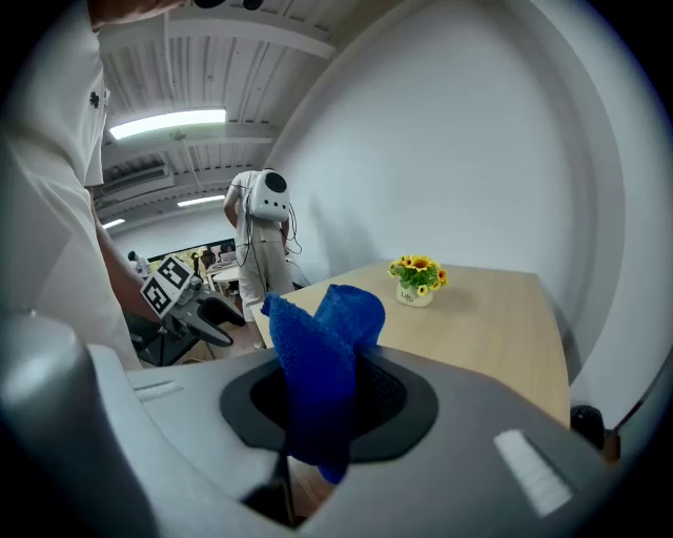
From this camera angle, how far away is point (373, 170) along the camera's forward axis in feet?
3.380

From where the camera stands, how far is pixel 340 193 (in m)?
1.370

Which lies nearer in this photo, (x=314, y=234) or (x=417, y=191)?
(x=417, y=191)

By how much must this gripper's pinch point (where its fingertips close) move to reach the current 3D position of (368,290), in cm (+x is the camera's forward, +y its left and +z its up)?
(57.8, -14.3, -5.8)

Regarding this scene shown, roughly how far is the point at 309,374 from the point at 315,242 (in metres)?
1.897

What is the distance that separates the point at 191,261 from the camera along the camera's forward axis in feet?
11.378

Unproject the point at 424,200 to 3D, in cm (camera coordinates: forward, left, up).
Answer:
(83.4, -51.3, 38.7)

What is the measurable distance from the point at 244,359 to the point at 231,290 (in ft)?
12.884

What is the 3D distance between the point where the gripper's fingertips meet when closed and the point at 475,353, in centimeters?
35.2

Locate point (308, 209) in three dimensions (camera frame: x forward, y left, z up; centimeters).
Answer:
(184.5, 35.1, 67.7)

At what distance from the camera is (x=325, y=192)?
152.5 cm

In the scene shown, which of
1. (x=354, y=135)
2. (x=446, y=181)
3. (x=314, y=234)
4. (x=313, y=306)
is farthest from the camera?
(x=314, y=234)

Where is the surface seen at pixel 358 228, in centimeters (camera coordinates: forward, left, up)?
(132.8, -17.4, 31.6)

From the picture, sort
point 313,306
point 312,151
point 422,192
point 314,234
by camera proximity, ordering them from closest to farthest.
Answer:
point 313,306
point 422,192
point 312,151
point 314,234

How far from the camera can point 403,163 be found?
85.0 cm

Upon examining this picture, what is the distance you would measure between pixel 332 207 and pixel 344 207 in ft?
0.558

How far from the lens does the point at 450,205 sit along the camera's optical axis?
0.727m

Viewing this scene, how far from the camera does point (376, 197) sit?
108.7 centimetres

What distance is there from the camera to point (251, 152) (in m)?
2.494

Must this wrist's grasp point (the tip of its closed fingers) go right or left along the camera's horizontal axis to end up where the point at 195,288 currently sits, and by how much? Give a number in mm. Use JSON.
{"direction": "left", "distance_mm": 276}

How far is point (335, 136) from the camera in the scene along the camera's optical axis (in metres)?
1.175

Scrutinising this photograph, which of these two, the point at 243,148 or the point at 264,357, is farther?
the point at 243,148

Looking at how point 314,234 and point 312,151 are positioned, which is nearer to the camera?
point 312,151

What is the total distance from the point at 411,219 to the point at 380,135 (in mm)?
627

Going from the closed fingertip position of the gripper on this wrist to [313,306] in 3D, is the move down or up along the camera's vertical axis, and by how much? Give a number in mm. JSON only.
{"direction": "down", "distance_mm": 107}

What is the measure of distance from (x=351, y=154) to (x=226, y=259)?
294.1 centimetres

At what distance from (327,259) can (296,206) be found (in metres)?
0.900
